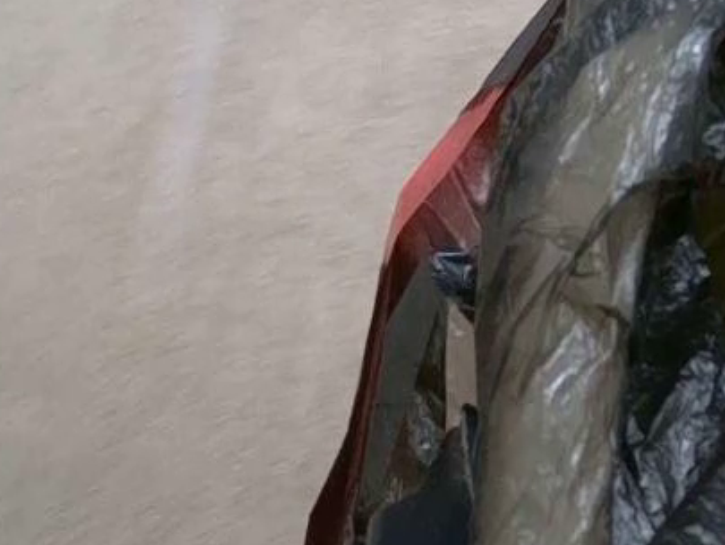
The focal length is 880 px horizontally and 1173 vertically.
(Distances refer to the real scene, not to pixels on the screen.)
line length pixel (138, 440) to pixel (83, 327) - 0.075 metres
depth to pixel (294, 86) - 0.614 metres
Euclidean pixel (79, 160)–pixel (153, 287) - 0.113 metres
Euclidean pixel (294, 86)–pixel (315, 294) - 0.160 metres
pixel (76, 287) or pixel (138, 440) in front - pixel (138, 440)
pixel (79, 160) z distance from camera - 0.577 metres
pixel (83, 327) distance to camera - 0.487 metres
depth at pixel (315, 294) - 0.493 metres
